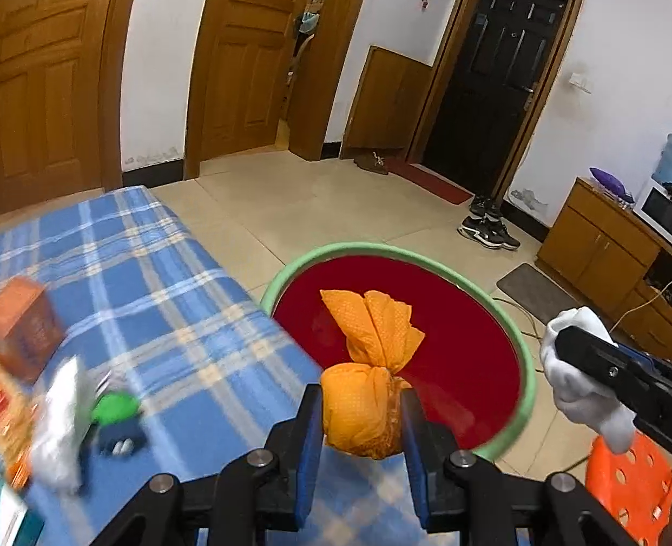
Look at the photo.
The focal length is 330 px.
- Compute the depth of the point at (356, 538) in camera coordinates.
[a] 0.08 m [b] 0.12 m [c] 0.05 m
- b
- In this photo, does the point at (236, 119) lie less than 3.1 m from the point the shot was taken from?
[a] No [b] Yes
- b
- Estimate the true distance between the point at (236, 119) and the point at (412, 422).
[a] 2.26 m [b] 3.36 m
- a
- The point at (412, 422) nearer to the lens than the point at (356, 172)?
[a] No [b] Yes
- b
- what is distance of the point at (165, 115) to the camera
[a] 1.36 m [b] 0.66 m
- a
